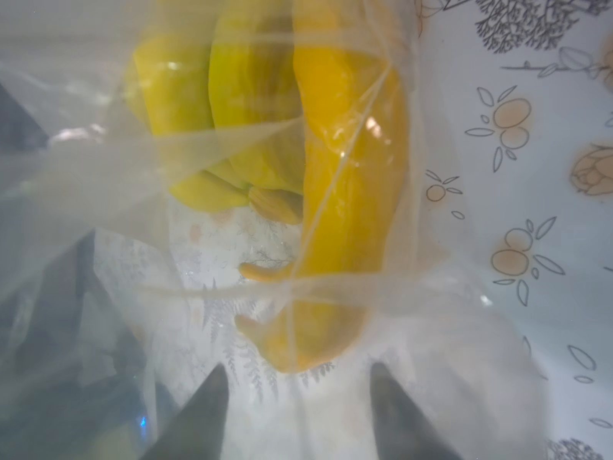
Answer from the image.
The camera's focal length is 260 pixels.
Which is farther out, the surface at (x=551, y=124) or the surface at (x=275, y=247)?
My answer is the surface at (x=275, y=247).

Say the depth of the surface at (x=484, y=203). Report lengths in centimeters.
12.5 centimetres from the camera.

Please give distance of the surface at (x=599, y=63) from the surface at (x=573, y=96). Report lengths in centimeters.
The distance is about 1.2 centimetres.

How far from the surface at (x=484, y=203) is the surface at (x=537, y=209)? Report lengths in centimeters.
Roughly 1.9 centimetres.

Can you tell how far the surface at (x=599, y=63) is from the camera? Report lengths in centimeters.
It's roughly 10.4 centimetres from the lens.

